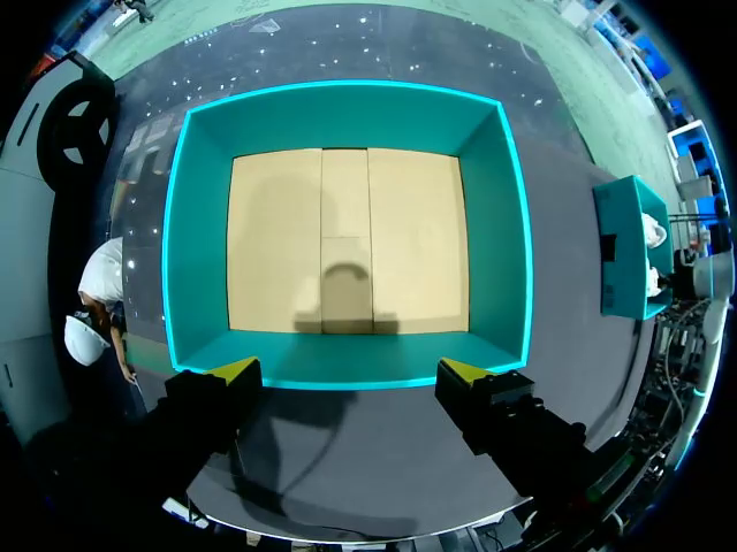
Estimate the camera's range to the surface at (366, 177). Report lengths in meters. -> 0.324m
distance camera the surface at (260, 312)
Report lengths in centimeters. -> 32.2cm
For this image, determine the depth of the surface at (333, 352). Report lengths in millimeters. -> 260mm
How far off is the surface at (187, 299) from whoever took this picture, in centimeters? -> 22.2cm
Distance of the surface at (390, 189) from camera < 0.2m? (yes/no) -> no
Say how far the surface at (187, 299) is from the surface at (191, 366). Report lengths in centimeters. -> 7.5cm
